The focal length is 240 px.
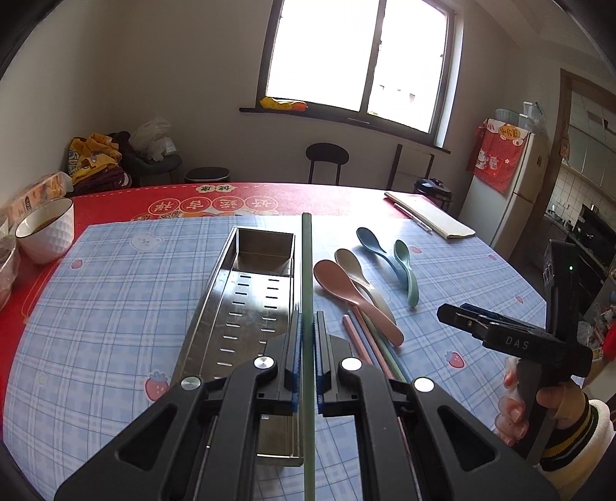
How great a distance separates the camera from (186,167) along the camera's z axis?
1.121 m

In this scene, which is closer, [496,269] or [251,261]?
[251,261]

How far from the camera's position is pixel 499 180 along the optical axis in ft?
4.216

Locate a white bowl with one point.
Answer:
[48,231]

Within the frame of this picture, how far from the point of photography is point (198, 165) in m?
1.139

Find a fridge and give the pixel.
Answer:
(508, 193)

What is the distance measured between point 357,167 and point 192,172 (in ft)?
3.284

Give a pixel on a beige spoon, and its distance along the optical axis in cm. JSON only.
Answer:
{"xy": [352, 266], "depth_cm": 33.5}

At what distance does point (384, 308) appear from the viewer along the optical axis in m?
0.266

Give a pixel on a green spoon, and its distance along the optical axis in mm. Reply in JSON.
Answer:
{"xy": [406, 270], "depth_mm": 337}

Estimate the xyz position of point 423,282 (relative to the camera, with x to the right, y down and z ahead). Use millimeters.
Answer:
(189, 43, 350)

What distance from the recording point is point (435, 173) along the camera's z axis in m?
1.615

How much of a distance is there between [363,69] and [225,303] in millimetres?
1638

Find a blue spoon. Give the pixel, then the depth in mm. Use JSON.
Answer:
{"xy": [372, 243], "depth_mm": 404}

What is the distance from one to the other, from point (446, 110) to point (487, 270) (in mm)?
1685

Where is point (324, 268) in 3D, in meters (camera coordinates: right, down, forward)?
(0.024, 0.016, 0.309)

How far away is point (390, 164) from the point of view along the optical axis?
1.481 m

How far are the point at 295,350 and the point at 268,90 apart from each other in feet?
4.847

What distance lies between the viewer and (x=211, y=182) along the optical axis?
1003mm

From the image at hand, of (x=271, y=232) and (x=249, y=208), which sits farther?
(x=249, y=208)

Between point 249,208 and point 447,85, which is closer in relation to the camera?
point 249,208

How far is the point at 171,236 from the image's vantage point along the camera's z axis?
0.351 m

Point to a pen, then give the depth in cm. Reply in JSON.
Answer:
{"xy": [414, 217], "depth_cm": 56.3}
